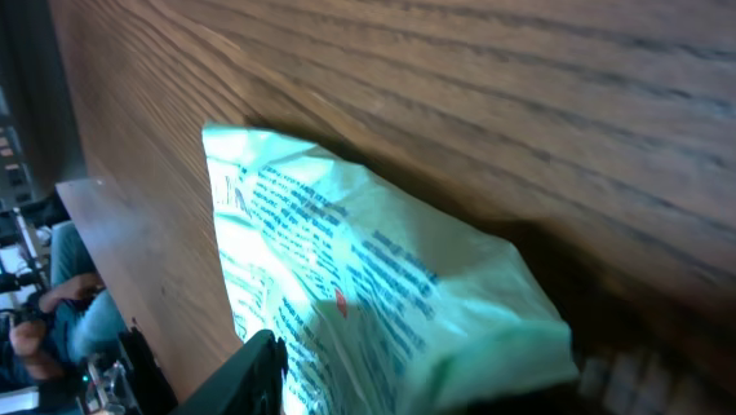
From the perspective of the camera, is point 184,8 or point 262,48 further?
point 184,8

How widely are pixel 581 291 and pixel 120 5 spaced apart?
0.247m

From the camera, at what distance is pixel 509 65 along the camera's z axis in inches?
2.78

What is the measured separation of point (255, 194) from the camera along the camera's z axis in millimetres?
107

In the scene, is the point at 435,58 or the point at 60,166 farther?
the point at 60,166

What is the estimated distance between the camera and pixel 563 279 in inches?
2.91

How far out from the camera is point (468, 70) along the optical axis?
77mm

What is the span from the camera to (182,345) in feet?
1.059

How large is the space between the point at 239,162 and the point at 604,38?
8.8 centimetres

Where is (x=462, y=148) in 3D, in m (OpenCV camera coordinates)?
(0.019, -0.012, 0.082)

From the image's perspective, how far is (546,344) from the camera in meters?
0.062

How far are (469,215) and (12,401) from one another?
1900mm

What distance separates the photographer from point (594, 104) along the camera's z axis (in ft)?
0.204

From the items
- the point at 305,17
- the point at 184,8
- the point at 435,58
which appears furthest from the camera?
the point at 184,8

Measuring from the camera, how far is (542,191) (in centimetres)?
7.2

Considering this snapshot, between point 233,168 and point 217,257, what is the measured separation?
10.6 cm

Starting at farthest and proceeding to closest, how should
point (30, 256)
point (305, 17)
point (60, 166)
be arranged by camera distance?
point (30, 256), point (60, 166), point (305, 17)

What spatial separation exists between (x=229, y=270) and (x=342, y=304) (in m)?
0.061

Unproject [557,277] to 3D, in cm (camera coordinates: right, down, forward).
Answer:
(3.4, 1.3, 7.5)

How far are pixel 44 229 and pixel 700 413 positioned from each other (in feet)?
9.326

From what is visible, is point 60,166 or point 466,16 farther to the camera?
point 60,166

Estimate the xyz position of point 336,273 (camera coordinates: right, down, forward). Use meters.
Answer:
(-0.006, 0.013, 0.085)

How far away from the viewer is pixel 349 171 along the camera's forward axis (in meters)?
0.094
